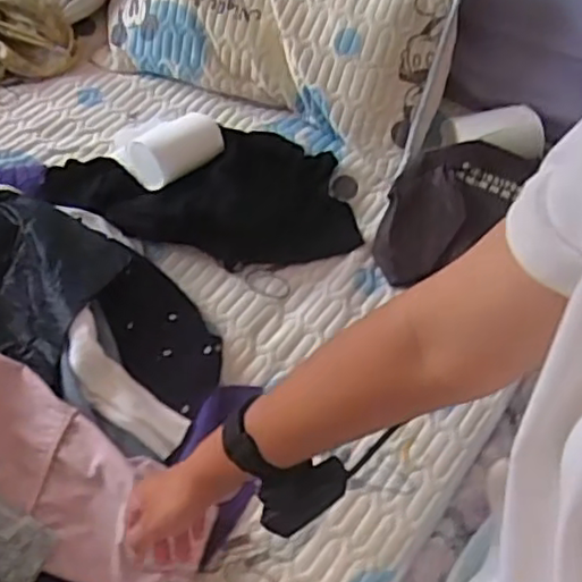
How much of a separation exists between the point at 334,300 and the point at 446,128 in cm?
34.6

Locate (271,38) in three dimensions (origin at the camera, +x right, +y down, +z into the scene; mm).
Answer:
(-34, -437, 1209)

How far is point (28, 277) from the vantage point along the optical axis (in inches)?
39.33

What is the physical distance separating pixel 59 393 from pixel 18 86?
61.9 cm

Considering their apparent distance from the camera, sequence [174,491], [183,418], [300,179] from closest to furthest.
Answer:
1. [174,491]
2. [183,418]
3. [300,179]

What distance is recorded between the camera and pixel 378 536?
928 mm

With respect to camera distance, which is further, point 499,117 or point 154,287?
point 499,117

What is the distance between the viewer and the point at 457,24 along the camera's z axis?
1.130m

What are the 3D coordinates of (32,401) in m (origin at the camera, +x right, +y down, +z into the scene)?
(-0.322, 0.134, 0.902)

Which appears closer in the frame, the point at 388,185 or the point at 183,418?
the point at 183,418

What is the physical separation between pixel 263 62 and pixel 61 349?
0.596m

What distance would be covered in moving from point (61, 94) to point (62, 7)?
15.9cm

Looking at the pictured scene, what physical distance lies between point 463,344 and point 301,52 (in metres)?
0.867

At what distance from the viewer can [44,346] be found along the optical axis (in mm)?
956

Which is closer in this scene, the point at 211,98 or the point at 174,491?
the point at 174,491

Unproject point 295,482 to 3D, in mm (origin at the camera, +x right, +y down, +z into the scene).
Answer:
(2, 139, 549)

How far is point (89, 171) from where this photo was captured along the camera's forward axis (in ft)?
3.726

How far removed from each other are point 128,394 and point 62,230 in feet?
0.863

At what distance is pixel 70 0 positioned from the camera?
4.072 feet

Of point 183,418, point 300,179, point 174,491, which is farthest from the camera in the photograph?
point 300,179

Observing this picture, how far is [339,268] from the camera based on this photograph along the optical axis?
43.47 inches

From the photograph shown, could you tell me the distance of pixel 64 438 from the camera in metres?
0.884

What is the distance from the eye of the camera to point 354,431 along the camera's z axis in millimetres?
491
